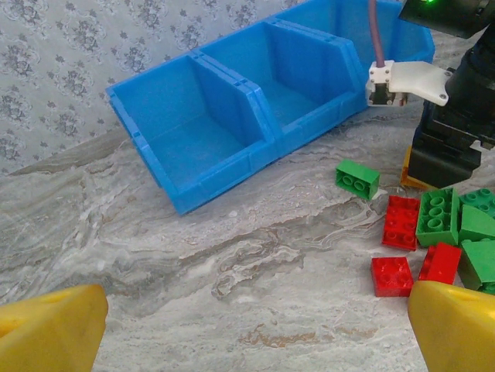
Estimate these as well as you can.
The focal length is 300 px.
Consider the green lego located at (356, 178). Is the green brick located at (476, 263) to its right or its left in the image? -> right
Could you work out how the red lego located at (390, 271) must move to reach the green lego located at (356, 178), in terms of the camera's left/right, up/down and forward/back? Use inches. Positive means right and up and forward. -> -0.2, +3.5, +3.2
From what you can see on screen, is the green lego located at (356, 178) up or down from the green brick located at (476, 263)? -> up
